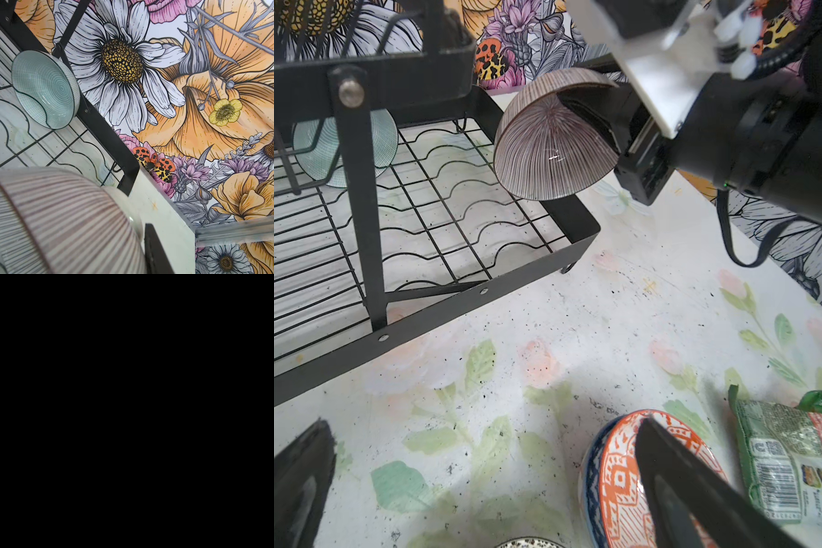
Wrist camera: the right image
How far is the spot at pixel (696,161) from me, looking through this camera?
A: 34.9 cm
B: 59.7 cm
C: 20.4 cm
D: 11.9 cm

C: 20.4 cm

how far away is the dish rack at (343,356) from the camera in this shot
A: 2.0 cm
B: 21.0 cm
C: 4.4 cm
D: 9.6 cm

B: 21.0 cm

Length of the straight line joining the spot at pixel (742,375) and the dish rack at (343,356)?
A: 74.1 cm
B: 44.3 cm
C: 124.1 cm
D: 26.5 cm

B: 44.3 cm

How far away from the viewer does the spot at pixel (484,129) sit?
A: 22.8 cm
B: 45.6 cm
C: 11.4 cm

B: 45.6 cm

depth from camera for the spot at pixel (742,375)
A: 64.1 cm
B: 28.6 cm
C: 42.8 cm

C: 42.8 cm

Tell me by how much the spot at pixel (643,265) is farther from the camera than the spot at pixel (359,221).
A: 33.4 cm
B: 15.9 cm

A: 33.4 cm

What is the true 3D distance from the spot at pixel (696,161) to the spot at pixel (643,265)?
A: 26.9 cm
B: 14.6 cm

A: 26.9 cm

